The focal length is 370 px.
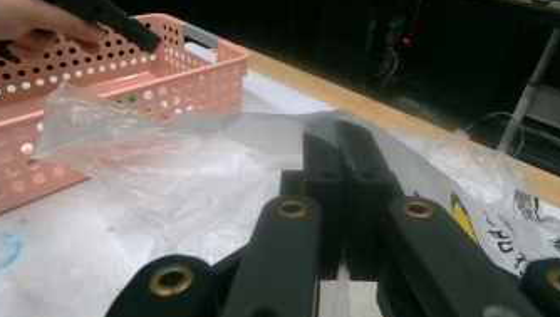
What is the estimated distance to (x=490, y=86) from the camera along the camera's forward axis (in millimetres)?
1573

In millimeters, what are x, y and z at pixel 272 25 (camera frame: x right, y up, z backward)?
(-30, 557, -1509)

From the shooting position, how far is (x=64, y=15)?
33.0cm

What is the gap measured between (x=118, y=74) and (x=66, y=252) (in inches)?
12.35

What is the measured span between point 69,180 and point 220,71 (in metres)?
0.177

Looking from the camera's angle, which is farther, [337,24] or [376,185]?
[337,24]

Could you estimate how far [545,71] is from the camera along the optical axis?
134.6 cm

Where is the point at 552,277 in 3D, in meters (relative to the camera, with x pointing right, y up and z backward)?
(0.042, -0.018, -0.054)

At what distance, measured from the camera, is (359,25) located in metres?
1.623

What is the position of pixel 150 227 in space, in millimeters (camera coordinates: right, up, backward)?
(-104, -55, -304)

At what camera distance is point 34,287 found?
259mm

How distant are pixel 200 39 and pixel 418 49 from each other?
5.770 ft

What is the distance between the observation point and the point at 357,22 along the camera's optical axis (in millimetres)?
1604

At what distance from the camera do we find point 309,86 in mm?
569

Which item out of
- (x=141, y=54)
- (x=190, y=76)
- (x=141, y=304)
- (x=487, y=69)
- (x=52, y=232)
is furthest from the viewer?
(x=487, y=69)

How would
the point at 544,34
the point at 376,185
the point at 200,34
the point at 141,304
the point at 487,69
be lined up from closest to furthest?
the point at 141,304 < the point at 376,185 < the point at 200,34 < the point at 544,34 < the point at 487,69

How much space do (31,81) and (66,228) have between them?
0.246m

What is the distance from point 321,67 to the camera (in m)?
1.647

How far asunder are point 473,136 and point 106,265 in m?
1.765

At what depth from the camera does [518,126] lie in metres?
1.445

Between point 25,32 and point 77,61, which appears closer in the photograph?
point 25,32

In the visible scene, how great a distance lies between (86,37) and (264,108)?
212 mm
